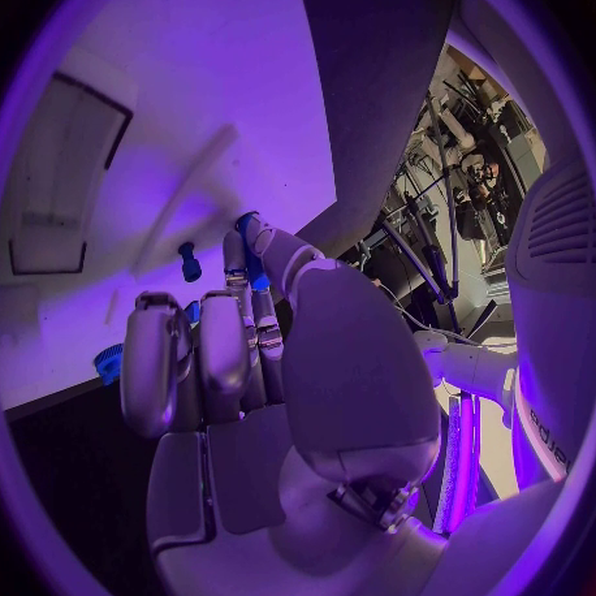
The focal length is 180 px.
Prompt: camera distance: pixel <143, 268> less than pixel <182, 293>? (Y/N)
Response: Y

Prompt: camera distance: pixel <314, 204> less than pixel <312, 232>? (Y/N)
Response: Y

Prompt: camera distance: pixel <417, 164> less than pixel <224, 115>? (Y/N)
Response: N

